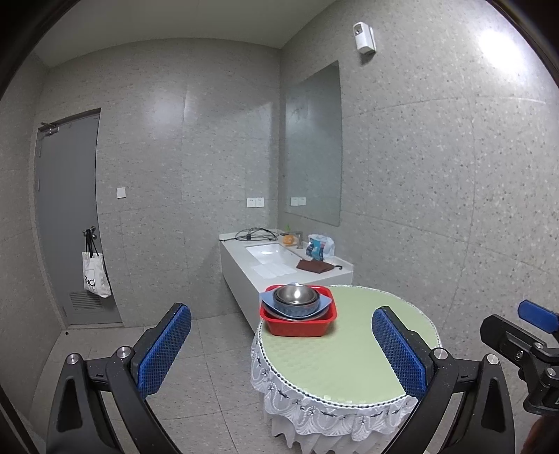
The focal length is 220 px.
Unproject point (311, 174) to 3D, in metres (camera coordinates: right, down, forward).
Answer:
(0.228, -0.495, 1.559)

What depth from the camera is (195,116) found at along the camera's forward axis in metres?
1.549

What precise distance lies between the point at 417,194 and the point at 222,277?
178.2 centimetres

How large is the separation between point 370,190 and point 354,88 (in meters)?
0.650

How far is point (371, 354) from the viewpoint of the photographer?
0.513 metres

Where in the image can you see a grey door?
(66, 216)

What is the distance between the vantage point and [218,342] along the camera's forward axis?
1.722 meters

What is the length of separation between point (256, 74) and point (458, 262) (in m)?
2.189

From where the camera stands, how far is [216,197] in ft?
6.021

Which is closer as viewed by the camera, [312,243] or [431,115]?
[431,115]

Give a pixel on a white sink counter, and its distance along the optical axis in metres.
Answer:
[279, 265], 1.383 metres

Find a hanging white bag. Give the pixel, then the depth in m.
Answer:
(93, 276), 1.385 m

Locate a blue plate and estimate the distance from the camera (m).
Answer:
[324, 301], 0.649 m

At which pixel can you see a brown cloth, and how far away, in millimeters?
(314, 266), 1302 millimeters

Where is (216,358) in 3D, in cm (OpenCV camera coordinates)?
(-52.1, 94.8, 153.7)

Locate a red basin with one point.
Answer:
[296,324]

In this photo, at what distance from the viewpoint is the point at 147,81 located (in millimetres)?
1246

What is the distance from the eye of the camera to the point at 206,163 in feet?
5.629

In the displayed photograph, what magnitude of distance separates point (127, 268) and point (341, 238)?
1.778 metres

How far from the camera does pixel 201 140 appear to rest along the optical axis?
1.638 metres

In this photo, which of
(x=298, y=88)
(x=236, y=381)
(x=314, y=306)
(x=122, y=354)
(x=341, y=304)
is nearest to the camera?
(x=122, y=354)

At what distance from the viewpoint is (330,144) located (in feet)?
4.323

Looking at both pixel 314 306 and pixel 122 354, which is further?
pixel 314 306
